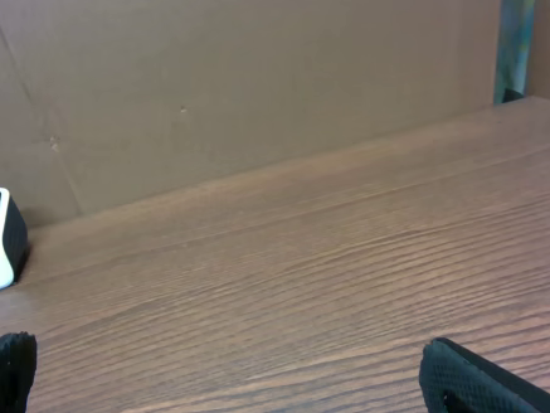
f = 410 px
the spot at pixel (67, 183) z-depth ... 0.582 m
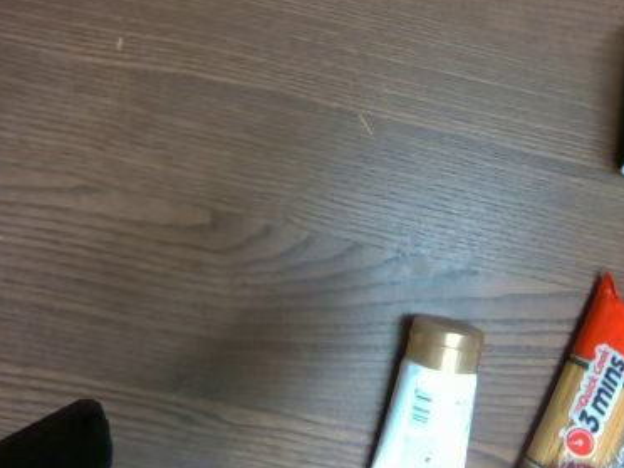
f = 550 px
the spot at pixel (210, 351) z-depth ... 0.376 m
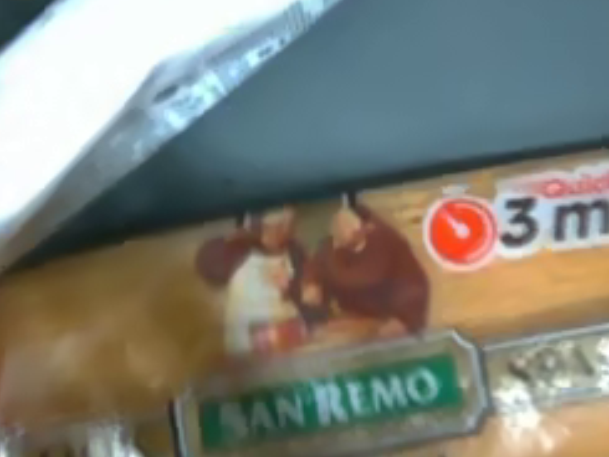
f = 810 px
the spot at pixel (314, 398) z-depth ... 0.203 m
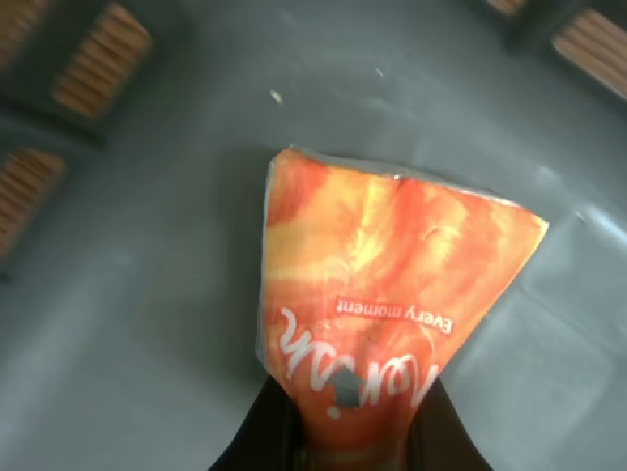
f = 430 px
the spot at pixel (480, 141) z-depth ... 0.109 m
